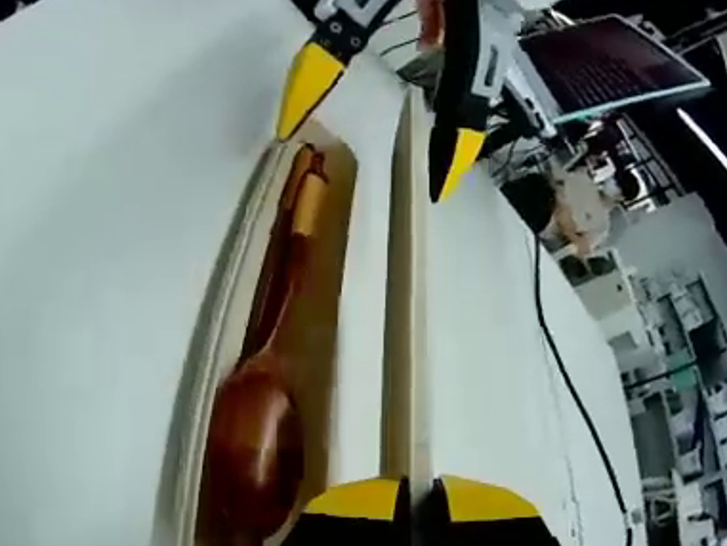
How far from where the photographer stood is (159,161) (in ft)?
0.54

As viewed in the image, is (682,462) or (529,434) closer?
(529,434)

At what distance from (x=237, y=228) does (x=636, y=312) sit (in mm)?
3409

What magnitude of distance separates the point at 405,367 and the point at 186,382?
0.08 meters

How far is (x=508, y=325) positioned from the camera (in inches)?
15.64

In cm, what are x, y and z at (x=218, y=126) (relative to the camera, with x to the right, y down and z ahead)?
(-8.2, -8.0, 20.2)

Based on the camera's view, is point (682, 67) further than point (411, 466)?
Yes

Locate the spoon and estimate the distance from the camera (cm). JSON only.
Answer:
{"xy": [258, 430], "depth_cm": 12.8}

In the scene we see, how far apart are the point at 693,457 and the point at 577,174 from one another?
3394 millimetres

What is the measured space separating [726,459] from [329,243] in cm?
485.1

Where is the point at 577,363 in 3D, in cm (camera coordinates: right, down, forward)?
(32.9, 14.0, 55.2)

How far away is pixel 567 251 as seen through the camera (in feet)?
7.33

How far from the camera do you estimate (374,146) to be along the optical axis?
33.5cm

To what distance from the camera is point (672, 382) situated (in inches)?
103.82

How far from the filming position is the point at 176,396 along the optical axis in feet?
0.43

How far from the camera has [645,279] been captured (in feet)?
13.89

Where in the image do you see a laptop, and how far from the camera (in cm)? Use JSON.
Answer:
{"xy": [603, 63], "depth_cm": 47.0}

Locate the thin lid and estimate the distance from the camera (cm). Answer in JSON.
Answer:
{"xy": [411, 317], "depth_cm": 13.2}

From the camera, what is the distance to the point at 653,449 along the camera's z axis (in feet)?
10.52
